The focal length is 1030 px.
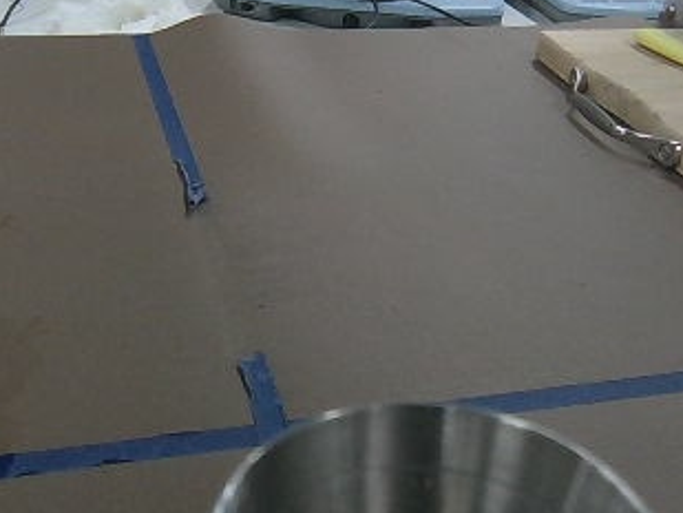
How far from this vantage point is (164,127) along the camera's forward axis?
1.687 feet

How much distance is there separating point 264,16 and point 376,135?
0.57 metres

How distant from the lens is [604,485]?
12.0 cm

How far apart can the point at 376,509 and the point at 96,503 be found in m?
0.16

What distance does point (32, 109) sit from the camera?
0.53 m

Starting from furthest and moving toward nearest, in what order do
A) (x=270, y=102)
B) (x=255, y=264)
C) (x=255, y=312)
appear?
(x=270, y=102) → (x=255, y=264) → (x=255, y=312)

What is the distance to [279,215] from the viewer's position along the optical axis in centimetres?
43.4

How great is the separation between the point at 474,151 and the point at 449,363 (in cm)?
19.0

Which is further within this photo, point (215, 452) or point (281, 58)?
point (281, 58)

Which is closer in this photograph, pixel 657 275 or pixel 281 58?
pixel 657 275

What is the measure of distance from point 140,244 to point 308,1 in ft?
2.21

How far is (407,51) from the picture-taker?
2.122 feet

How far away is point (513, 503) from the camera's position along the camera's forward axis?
130 mm

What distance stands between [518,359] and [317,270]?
89mm

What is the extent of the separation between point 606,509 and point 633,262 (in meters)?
0.31

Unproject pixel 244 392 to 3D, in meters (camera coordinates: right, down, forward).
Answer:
(-0.031, 0.043, 0.324)

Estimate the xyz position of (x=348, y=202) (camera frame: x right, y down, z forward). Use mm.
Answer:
(3, -24, 451)

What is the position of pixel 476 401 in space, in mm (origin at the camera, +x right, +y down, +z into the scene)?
(43, 46, 327)

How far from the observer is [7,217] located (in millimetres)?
420

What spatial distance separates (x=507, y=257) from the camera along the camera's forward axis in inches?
16.29

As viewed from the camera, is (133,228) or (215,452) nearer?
(215,452)

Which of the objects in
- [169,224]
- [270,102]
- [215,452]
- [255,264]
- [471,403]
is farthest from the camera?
[270,102]

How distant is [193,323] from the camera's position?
35.8 cm
